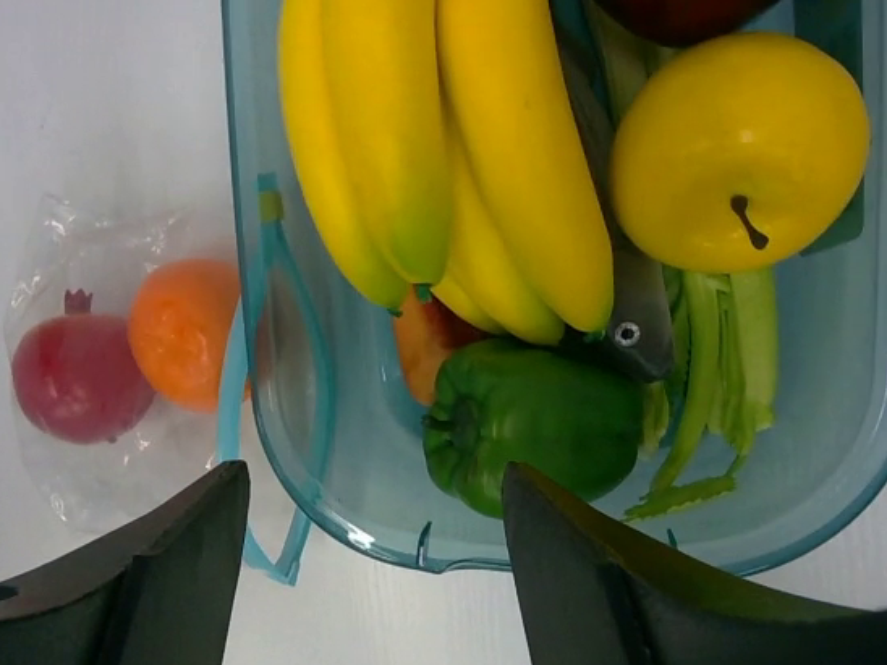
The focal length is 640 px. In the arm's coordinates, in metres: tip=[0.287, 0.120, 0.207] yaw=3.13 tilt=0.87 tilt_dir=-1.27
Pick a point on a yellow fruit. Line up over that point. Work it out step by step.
Yellow fruit: pixel (738, 154)
Spot straight below the gripper: (473, 428)
Offset right in the image ≈ 0.090 m
Offset up in the image ≈ 0.092 m
Image right, in the arm's axes = (cos(yaw), sin(yaw)) = (cos(3.13), sin(3.13)) = (-1.000, 0.012)
Image up, in the arm's axes = (-sin(yaw), cos(yaw)) = (-0.012, -1.000)
Move = offset right × image right + offset up × image up = 0.090 × (-1.000, 0.012) + 0.092 × (-0.012, -1.000) = (-0.091, -0.091) m
Target = tip + move = (0.287, 0.120) + (-0.091, -0.091) = (0.196, 0.029) m
Length of the move = √((-0.091)² + (-0.091)²) = 0.129 m
Lined up before moving (within 0.02 m)? 0.129 ≥ 0.02, so no
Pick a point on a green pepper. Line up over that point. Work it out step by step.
Green pepper: pixel (562, 416)
Spot straight below the gripper: (473, 428)
Offset right in the image ≈ 0.034 m
Offset up in the image ≈ 0.005 m
Image right, in the arm's axes = (cos(yaw), sin(yaw)) = (cos(3.13), sin(3.13)) = (-1.000, 0.012)
Image up, in the arm's axes = (-sin(yaw), cos(yaw)) = (-0.012, -1.000)
Move = offset right × image right + offset up × image up = 0.034 × (-1.000, 0.012) + 0.005 × (-0.012, -1.000) = (-0.034, -0.005) m
Target = tip + move = (0.287, 0.120) + (-0.034, -0.005) = (0.253, 0.115) m
Length of the move = √((-0.034)² + (-0.005)²) = 0.034 m
Lined up before moving (within 0.02 m)? 0.034 ≥ 0.02, so no
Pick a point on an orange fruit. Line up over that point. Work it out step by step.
Orange fruit: pixel (182, 314)
Spot straight below the gripper: (473, 428)
Offset right in the image ≈ -0.156 m
Offset up in the image ≈ 0.052 m
Image right, in the arm's axes = (cos(yaw), sin(yaw)) = (cos(3.13), sin(3.13)) = (-1.000, 0.012)
Image up, in the arm's axes = (-sin(yaw), cos(yaw)) = (-0.012, -1.000)
Move = offset right × image right + offset up × image up = -0.156 × (-1.000, 0.012) + 0.052 × (-0.012, -1.000) = (0.155, -0.054) m
Target = tip + move = (0.287, 0.120) + (0.155, -0.054) = (0.442, 0.066) m
Length of the move = √(0.155² + (-0.054)²) = 0.164 m
Lined up before moving (within 0.02 m)? 0.164 ≥ 0.02, so no
